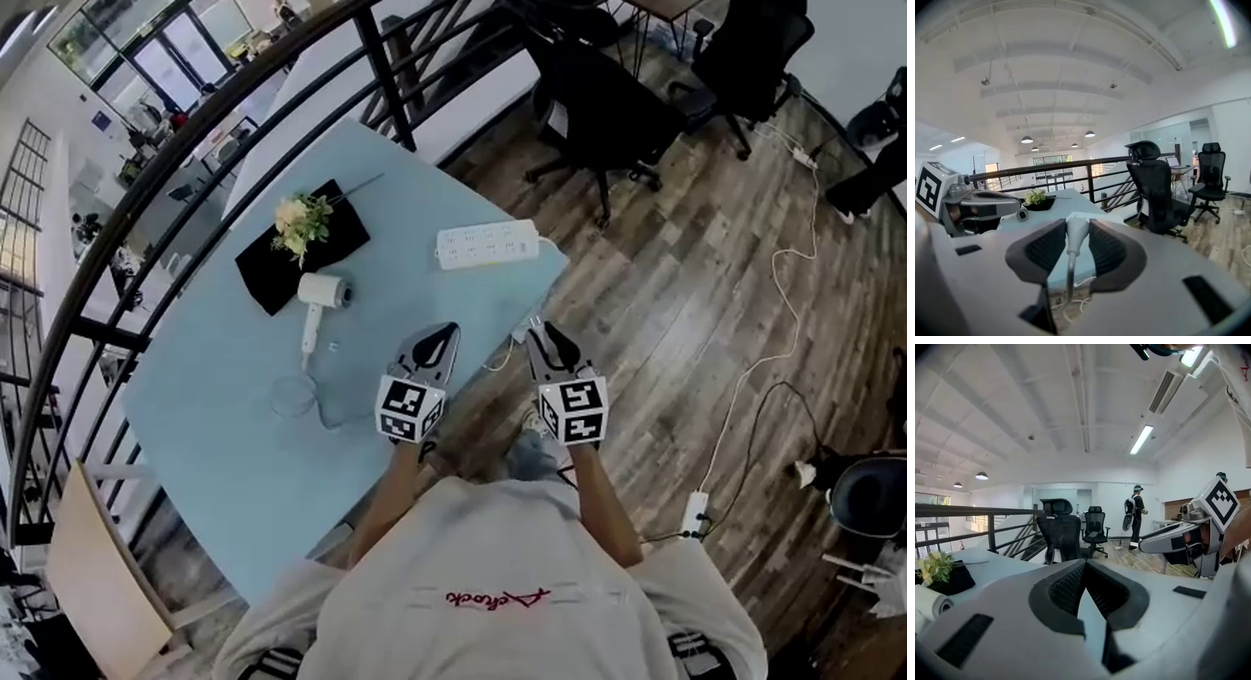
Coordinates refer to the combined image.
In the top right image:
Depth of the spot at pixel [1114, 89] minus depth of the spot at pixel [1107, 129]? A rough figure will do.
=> -2.0m
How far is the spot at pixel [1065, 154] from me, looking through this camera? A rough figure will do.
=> 6.8m
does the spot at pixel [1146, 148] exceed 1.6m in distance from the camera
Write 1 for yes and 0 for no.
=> 0
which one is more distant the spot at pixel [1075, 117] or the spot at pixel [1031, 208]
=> The spot at pixel [1075, 117]
